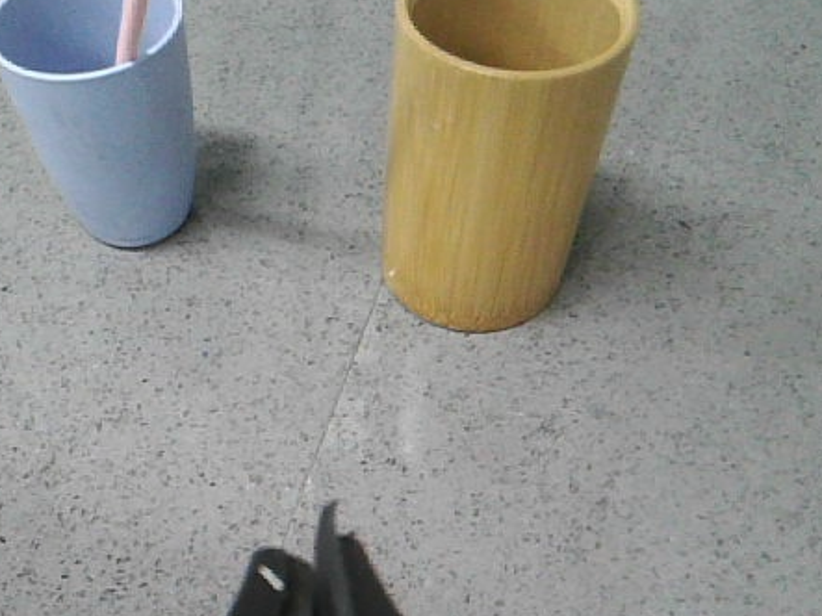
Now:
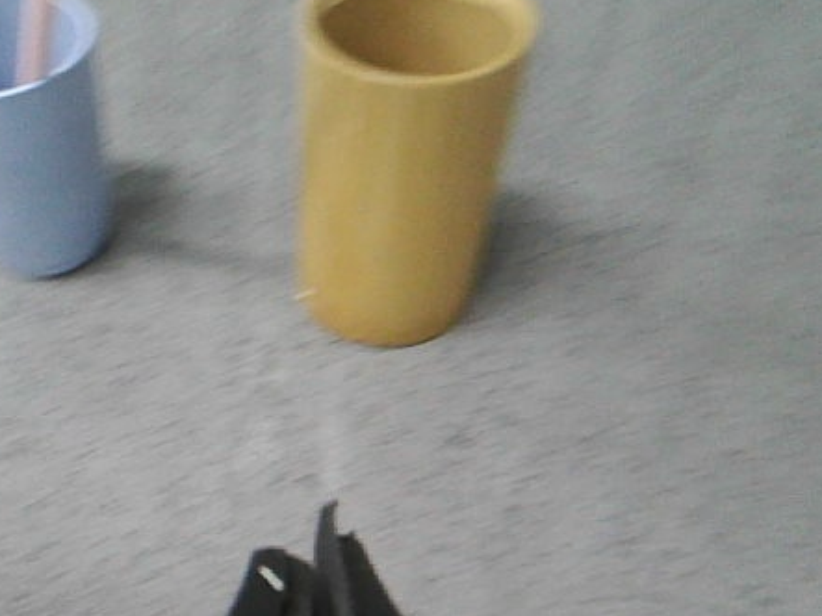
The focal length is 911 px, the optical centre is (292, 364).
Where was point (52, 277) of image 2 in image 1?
[141, 247]
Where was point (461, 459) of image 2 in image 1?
[549, 447]
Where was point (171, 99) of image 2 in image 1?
[257, 66]
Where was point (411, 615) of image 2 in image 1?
[498, 601]
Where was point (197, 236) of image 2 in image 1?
[283, 210]
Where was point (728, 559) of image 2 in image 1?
[820, 561]
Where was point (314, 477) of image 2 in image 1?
[400, 460]
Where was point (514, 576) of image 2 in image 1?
[603, 568]
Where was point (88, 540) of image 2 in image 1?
[181, 512]
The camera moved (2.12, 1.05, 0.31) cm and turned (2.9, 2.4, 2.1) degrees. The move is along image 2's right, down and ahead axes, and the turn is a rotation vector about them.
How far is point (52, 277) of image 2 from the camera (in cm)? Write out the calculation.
Same point in image 1: (141, 247)
Lens distortion: small
Without the rotation = (141, 247) rotated by (-2.9, -2.4, -2.1) degrees = (99, 299)
Shift in x = 99 - 52 = 47 px
Pixels from centre = 99 - 292 = -193 px
Depth = (focal length * move right - pixels from centre * move ahead) / shift = (911 * 2.12 - (-193) * 0.31) / 47 = (1931.32 - (-59.83)) / 47 = 1991.15 / 47 = 42.4 cm
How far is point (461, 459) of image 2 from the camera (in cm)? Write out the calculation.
Same point in image 1: (549, 447)
Lens distortion: small
Without the rotation = (549, 447) rotated by (-2.9, -2.4, -2.1) degrees = (513, 484)
Shift in x = 513 - 461 = 52 px
Pixels from centre = 513 - 292 = 221 px
Depth = (focal length * move right - pixels from centre * move ahead) / shift = (911 * 2.12 - 221 * 0.31) / 52 = (1931.32 - 68.51) / 52 = 1862.81 / 52 = 35.8 cm
